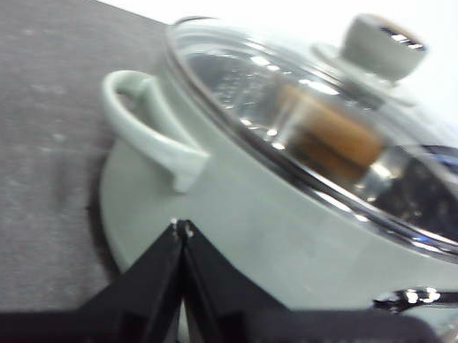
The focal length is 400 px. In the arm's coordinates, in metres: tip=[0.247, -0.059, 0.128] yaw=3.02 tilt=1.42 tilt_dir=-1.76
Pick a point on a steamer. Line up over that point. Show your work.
Steamer: at (263, 232)
Spot straight below the gripper: below the picture
Gap right in the picture ≈ 0.043 m
Gap up in the picture ≈ 0.032 m
Picture right, in the arm's axes = (cos(yaw), sin(yaw)) = (cos(3.02), sin(3.02)) = (-0.993, 0.121)
Picture up, in the arm's axes = (-sin(yaw), cos(yaw)) = (-0.121, -0.993)
Move = gap right × picture right + gap up × picture up = 0.043 × (-0.993, 0.121) + 0.032 × (-0.121, -0.993) = (-0.047, -0.027) m
New position = tip + move = (0.247, -0.059) + (-0.047, -0.027) = (0.200, -0.086) m
Distance to move = √((-0.047)² + (-0.027)²) = 0.054 m
Lined up to begin with (within 0.02 m)? 0.054 ≥ 0.02, so no
